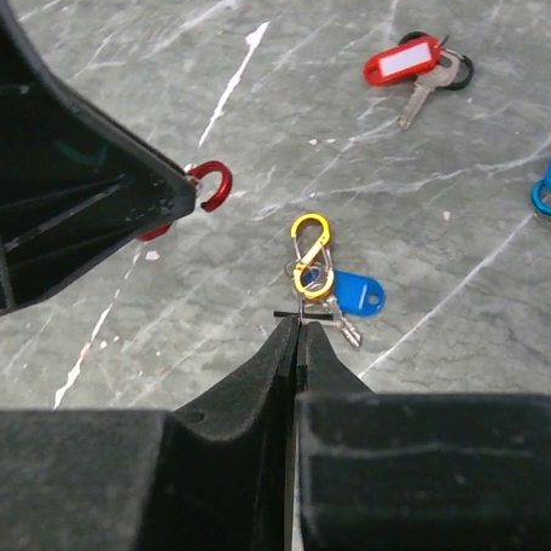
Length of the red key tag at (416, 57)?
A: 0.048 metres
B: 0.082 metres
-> A
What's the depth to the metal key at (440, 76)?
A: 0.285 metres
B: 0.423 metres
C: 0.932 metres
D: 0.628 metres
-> A
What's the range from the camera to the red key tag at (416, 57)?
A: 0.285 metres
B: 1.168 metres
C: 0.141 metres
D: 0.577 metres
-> A
